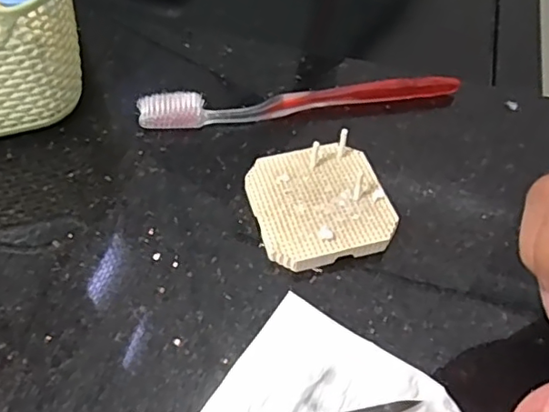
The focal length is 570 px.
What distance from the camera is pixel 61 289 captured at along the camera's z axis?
0.853 feet

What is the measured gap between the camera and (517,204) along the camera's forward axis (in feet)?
0.985

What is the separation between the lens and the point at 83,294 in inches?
10.18

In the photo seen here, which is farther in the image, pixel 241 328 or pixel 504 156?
pixel 504 156

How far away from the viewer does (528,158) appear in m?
0.322

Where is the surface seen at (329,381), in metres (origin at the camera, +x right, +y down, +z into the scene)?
(0.023, 0.073, 0.238)

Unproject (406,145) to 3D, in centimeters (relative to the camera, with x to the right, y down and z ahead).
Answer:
(7.5, -3.4, 32.4)

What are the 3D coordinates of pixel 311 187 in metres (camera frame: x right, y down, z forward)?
(0.019, -0.009, 0.290)

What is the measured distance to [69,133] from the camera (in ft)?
1.045

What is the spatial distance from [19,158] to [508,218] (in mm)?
261

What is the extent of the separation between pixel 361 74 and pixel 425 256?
0.133 m

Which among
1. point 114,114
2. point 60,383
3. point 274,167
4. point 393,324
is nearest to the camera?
point 60,383

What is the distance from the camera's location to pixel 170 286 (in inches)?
10.38

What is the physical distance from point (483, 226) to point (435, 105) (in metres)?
0.092

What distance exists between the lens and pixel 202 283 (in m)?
0.266

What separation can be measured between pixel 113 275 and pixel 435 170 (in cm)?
17.9

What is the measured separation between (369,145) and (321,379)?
14.2 centimetres

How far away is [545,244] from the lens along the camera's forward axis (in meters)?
0.146

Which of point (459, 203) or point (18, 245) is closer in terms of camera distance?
point (18, 245)

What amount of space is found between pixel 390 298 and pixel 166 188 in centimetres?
12.7

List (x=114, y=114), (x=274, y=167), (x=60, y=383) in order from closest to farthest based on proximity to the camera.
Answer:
(x=60, y=383) → (x=274, y=167) → (x=114, y=114)

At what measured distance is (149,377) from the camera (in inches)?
9.33
